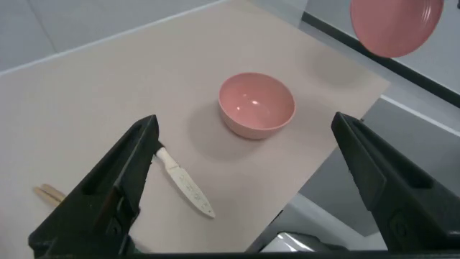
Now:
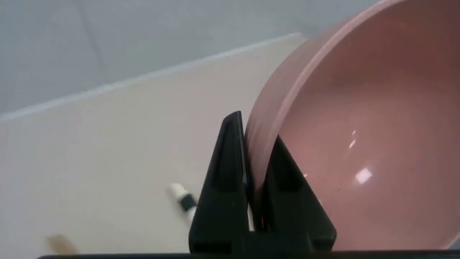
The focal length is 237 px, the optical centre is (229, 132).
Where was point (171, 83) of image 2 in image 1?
[120, 51]
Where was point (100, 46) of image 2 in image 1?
[39, 22]
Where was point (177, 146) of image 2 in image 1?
[138, 104]
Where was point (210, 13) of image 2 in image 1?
out of view
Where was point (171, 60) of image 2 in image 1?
[115, 29]
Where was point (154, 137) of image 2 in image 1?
[115, 100]
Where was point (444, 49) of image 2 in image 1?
out of view
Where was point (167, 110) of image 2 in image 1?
[121, 76]
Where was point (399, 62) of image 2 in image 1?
out of view
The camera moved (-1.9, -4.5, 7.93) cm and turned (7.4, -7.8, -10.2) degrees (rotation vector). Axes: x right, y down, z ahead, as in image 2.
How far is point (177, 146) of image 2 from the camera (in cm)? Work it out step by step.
In image 1: (138, 104)
Lens distortion: small
Without the rotation = (138, 104) rotated by (-7.4, 7.8, 10.2) degrees = (177, 123)
Shift in y = 123 − 146 = -23 px
Pixels from centre = 123 − 132 = -9 px
Depth = (focal length × move down − pixels from centre × move ahead) ÷ shift = (237 × (-4.5) − (-9) × 7.93) ÷ (-23) = (-1066.5 − (-71.37)) ÷ (-23) = -995.13 ÷ (-23) = 43.3 cm
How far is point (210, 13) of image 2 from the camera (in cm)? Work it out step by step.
In image 1: out of view, so can't triangulate
Depth by eye ≈ 56.6 cm
